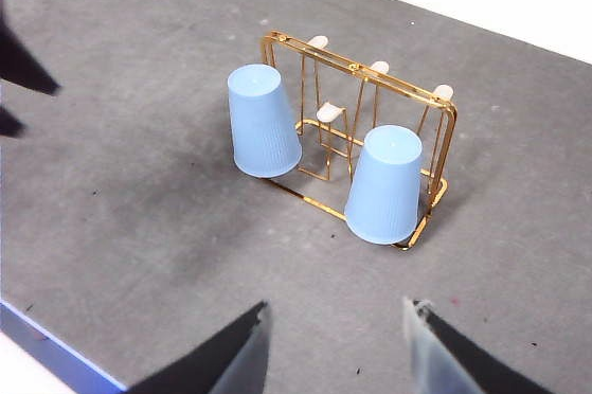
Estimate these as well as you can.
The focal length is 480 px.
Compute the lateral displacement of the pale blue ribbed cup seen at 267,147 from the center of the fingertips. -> left 3.4 inches
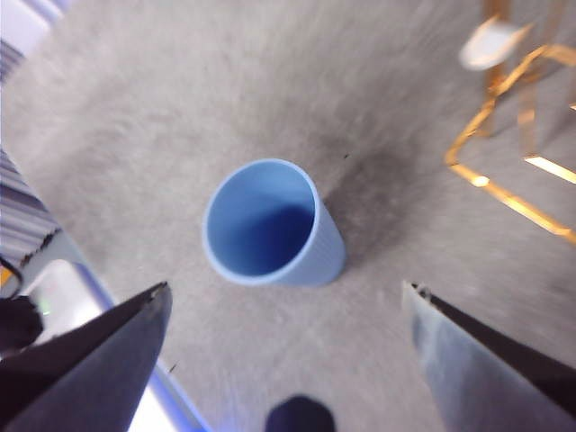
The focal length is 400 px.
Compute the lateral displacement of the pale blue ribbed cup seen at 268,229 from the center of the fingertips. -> left 0.8 inches
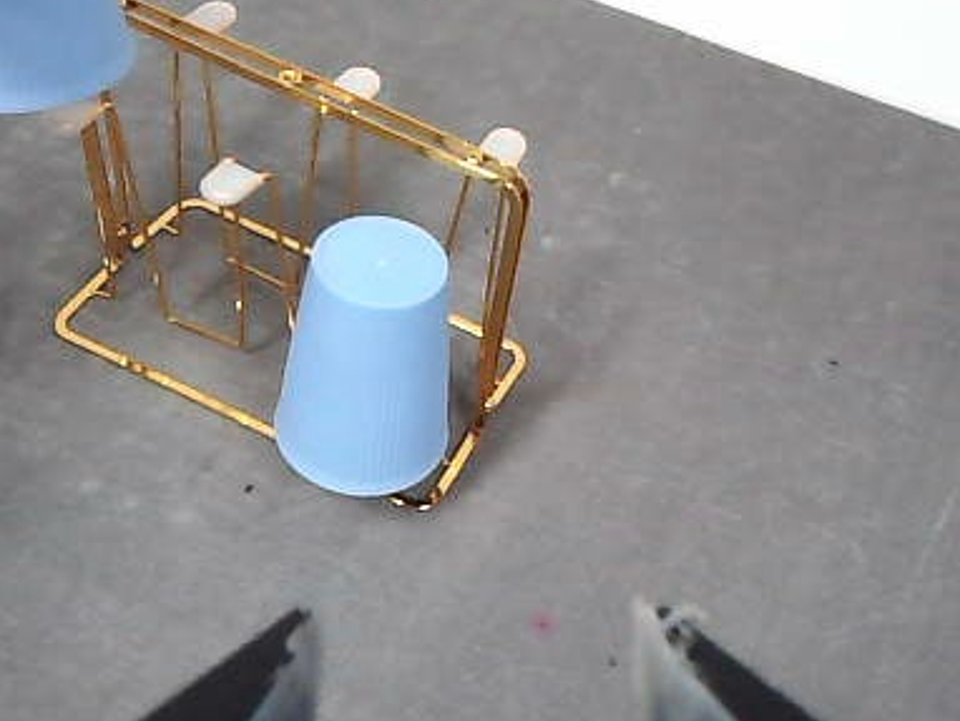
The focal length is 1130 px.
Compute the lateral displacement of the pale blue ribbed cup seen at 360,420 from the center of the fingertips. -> left 2.3 inches
